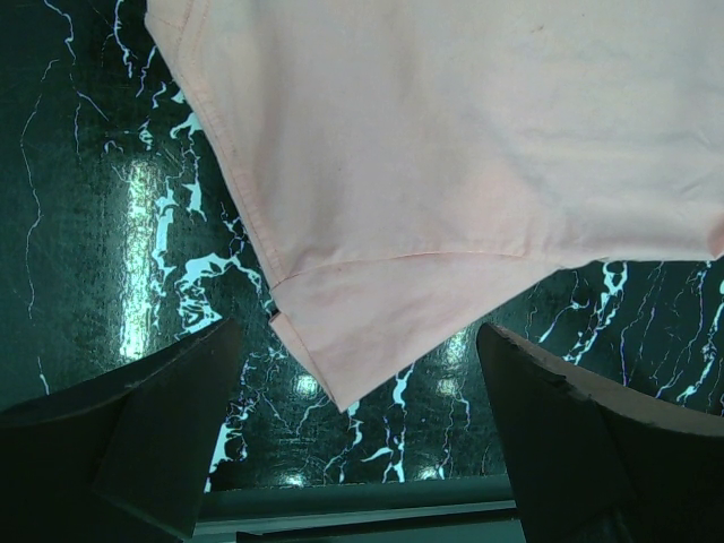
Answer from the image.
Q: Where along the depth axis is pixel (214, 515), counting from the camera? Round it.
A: 11 inches
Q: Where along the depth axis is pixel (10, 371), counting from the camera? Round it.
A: 9 inches
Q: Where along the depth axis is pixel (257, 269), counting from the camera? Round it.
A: 10 inches
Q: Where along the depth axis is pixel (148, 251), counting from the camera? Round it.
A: 9 inches
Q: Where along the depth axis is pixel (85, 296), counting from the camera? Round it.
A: 9 inches
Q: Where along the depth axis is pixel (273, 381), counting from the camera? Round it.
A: 11 inches
